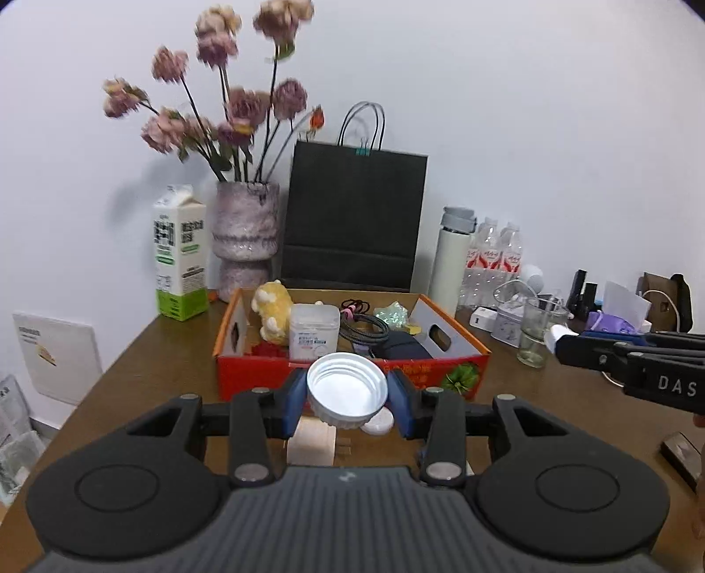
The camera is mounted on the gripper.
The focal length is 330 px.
point (x=515, y=418) depth (from camera): 3.1 inches.
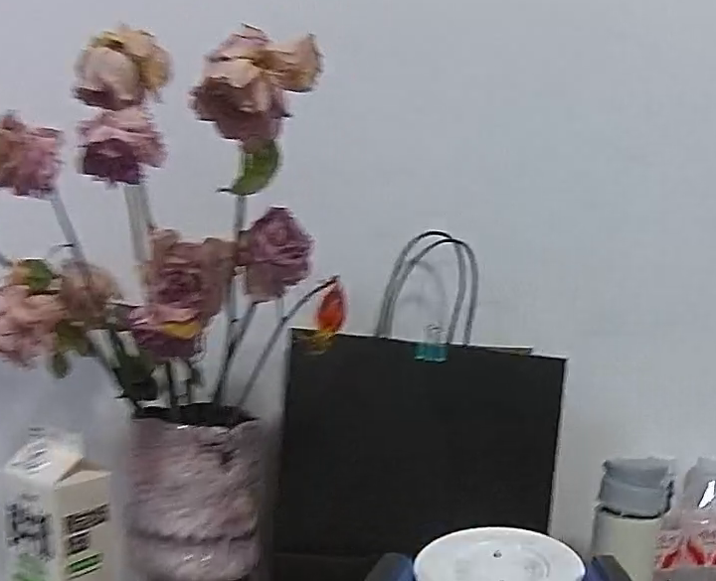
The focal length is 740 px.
point (x=329, y=160) depth (from camera): 29.5 inches.
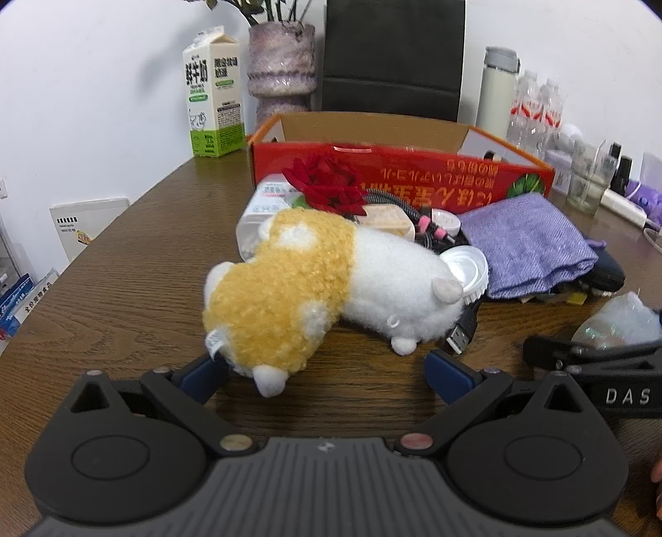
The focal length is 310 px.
point (x=373, y=250) depth (from camera): 6.0 inches.
